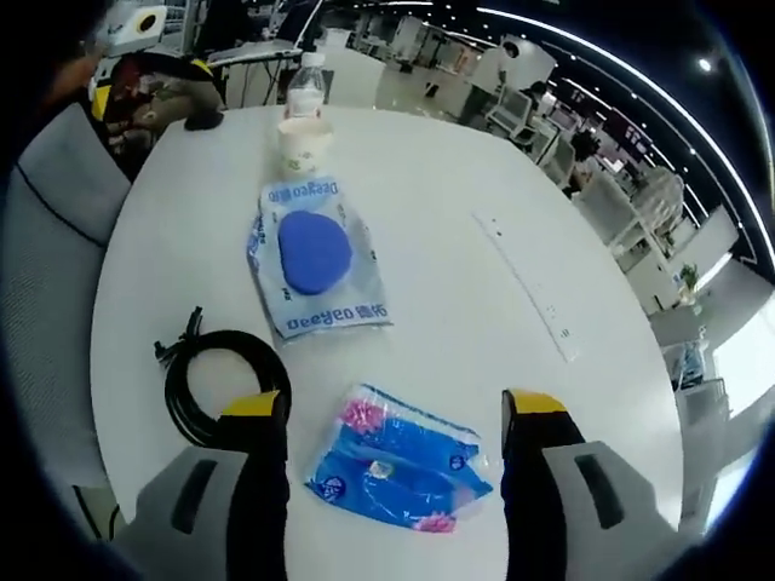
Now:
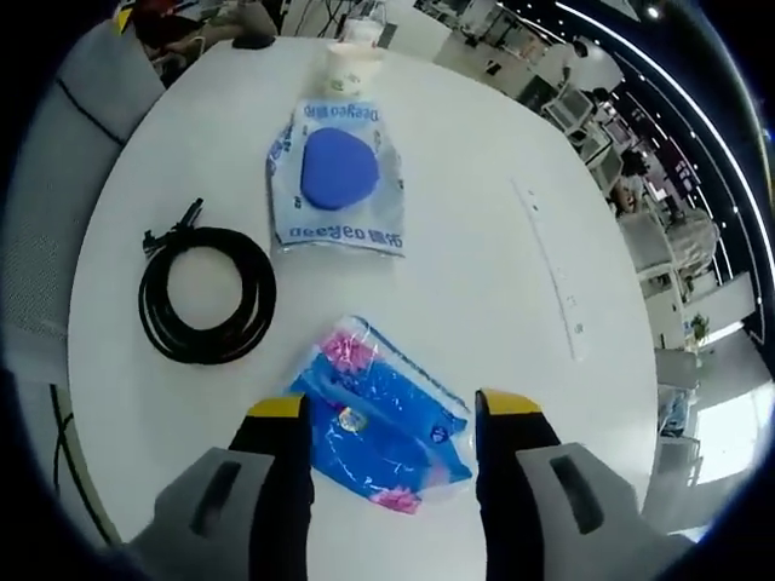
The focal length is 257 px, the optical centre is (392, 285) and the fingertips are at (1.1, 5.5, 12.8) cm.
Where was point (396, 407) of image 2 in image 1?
[415, 450]
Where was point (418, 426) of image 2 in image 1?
[437, 460]
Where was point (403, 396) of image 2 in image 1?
[418, 439]
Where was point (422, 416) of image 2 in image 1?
[438, 452]
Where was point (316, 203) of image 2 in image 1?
[303, 291]
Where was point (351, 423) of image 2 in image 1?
[381, 471]
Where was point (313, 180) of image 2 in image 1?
[294, 269]
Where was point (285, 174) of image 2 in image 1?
[268, 268]
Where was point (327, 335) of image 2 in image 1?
[343, 407]
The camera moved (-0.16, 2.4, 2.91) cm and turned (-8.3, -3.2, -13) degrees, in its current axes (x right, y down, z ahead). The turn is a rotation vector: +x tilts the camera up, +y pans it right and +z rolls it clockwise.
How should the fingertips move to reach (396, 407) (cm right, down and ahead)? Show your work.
In image 1: (415, 450)
Lens distortion: too large to triangulate
Depth by eye ≈ 15.4 cm
Right of the camera ≈ 0.3 cm
Down from the camera ≈ 8.0 cm
From the fingertips = (right, down, depth) - fingertips = (0.3, 8.0, 15.4) - (1.1, 5.5, 12.8) = (-0.8, 2.5, 2.6) cm
Would the fingertips close on that exact spot? no
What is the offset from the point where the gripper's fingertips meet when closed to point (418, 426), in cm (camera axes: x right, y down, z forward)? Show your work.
In image 1: (437, 460)
Lens distortion: too large to triangulate
Depth by eye ≈ 15.1 cm
Right of the camera ≈ 1.7 cm
Down from the camera ≈ 9.4 cm
From the fingertips = (right, down, depth) - fingertips = (1.7, 9.4, 15.1) - (1.1, 5.5, 12.8) = (0.6, 3.9, 2.3) cm
Would the fingertips close on that exact spot? no
